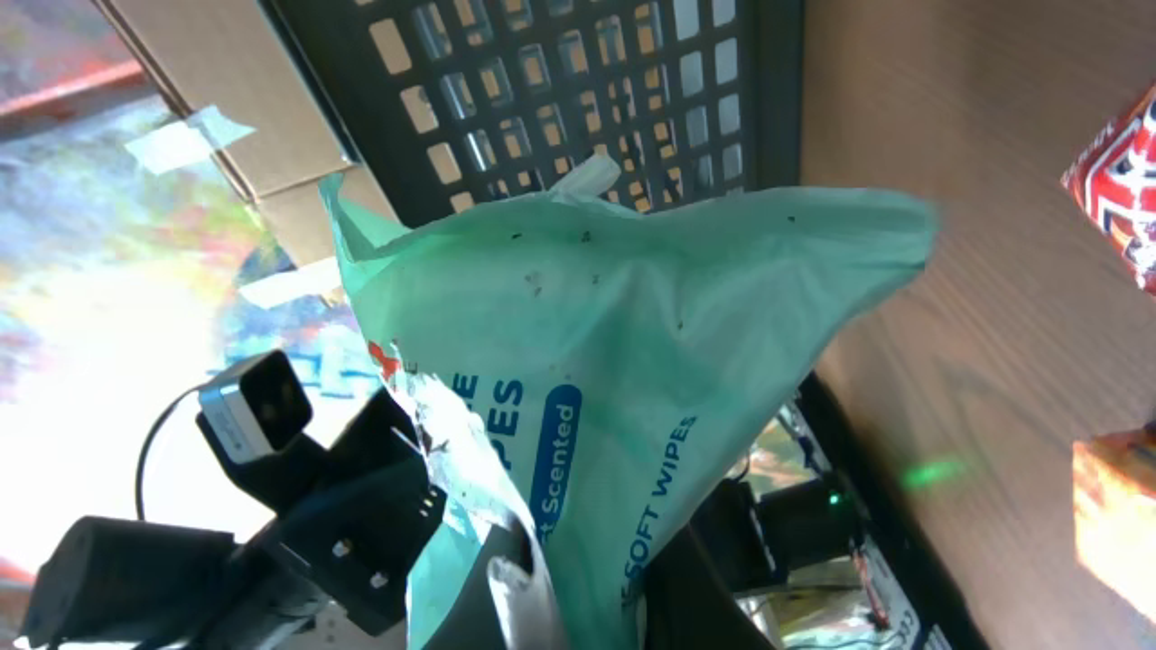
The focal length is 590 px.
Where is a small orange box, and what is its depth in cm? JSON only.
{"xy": [1113, 461], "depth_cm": 19.1}
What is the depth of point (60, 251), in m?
0.882
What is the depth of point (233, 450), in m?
0.272
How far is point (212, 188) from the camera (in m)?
0.844
